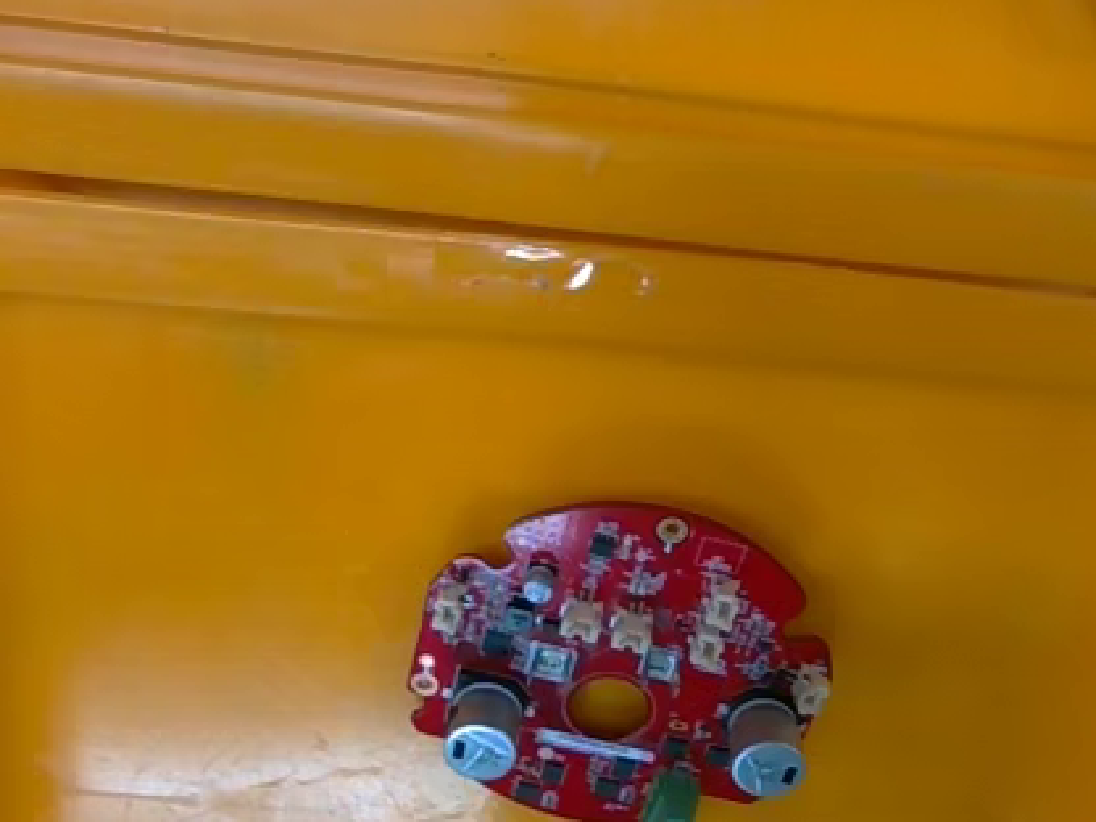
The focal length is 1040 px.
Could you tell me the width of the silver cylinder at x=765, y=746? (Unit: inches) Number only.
0.6
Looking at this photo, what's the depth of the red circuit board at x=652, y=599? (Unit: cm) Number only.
22.3
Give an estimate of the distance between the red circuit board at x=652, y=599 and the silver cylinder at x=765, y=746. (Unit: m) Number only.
0.040
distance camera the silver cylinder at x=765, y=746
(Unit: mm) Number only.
221
